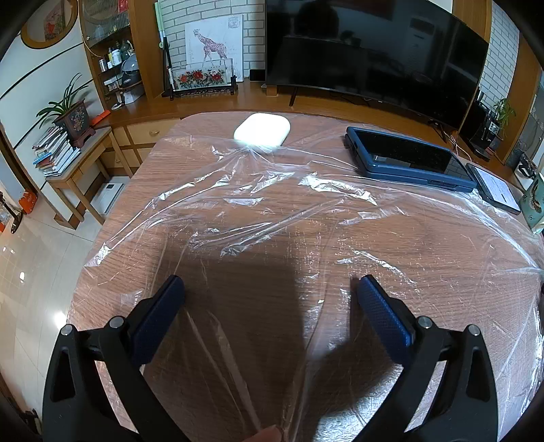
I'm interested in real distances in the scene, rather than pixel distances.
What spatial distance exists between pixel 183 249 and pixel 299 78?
1.047 meters

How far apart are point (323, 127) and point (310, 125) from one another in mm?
14

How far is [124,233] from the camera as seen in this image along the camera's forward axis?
129mm

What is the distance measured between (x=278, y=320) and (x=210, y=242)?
0.203ft

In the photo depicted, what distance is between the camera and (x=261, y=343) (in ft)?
0.307

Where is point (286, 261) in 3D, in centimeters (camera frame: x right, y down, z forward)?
(1.0, 2.3, 12.0)

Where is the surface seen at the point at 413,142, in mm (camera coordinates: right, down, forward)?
(156, -87, 176)

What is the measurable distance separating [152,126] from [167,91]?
0.305m

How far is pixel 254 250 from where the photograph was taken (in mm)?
124

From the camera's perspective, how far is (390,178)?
15.2 centimetres

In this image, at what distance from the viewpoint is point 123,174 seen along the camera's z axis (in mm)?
1323

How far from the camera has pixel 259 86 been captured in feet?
3.478

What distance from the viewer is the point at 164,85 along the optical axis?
106.9 cm

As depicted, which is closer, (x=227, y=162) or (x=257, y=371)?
(x=257, y=371)

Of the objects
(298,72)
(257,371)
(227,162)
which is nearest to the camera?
(257,371)

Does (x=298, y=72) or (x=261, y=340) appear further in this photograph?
(x=298, y=72)

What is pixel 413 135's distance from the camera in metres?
0.807

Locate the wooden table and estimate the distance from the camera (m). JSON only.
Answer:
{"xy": [152, 176], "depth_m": 0.161}
